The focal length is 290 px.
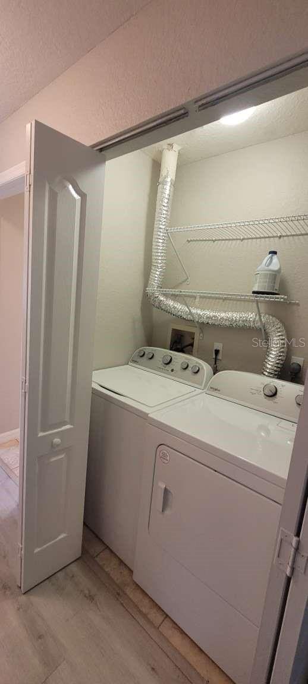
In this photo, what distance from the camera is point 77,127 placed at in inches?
48.3

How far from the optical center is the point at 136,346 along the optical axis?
232 centimetres

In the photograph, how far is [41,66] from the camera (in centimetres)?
126

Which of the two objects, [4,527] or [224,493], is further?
[4,527]

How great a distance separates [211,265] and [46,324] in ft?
4.40

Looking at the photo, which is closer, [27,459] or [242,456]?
[242,456]

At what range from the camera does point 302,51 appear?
2.20ft

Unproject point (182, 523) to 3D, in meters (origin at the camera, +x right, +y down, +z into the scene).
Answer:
(0.12, 0.76, 1.21)

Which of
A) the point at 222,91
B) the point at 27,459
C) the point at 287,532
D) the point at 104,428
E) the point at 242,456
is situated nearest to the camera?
the point at 287,532

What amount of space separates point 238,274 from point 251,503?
1433 mm

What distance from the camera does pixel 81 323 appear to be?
133 cm

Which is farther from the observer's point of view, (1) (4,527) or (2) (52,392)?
(1) (4,527)

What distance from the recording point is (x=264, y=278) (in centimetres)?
164

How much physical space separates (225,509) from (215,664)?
75 centimetres

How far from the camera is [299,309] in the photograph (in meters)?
1.73

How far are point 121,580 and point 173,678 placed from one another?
1.48 feet

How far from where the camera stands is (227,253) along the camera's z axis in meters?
2.01

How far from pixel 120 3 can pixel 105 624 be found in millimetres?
2418

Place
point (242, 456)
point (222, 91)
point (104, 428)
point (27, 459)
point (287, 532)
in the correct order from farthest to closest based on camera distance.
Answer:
1. point (104, 428)
2. point (27, 459)
3. point (242, 456)
4. point (222, 91)
5. point (287, 532)

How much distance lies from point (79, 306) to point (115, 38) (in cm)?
99

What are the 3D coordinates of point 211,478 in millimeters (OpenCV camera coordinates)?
(217, 519, 1093)

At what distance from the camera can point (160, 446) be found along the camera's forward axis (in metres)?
1.27

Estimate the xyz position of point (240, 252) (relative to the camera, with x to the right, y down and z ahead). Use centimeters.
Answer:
(58, -61, 195)
